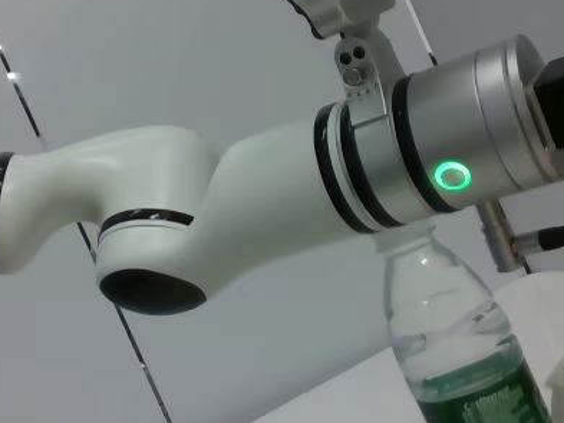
The distance between the camera and pixel (247,158) comes out to 39.5 cm.
Along the camera's viewing axis, pixel (184,65) is 83.5 cm out.
Looking at pixel (309,172) and pixel (325,86), the one further back is pixel (325,86).
Seen from the camera, pixel (296,55) lies further off than pixel (406,103) by about 50.1 cm.
The depth of pixel (521,101) is 34.1 cm.
